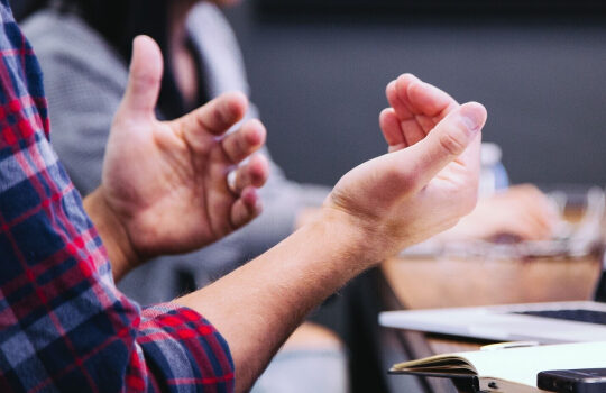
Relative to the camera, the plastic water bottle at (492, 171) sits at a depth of 184.2 cm.
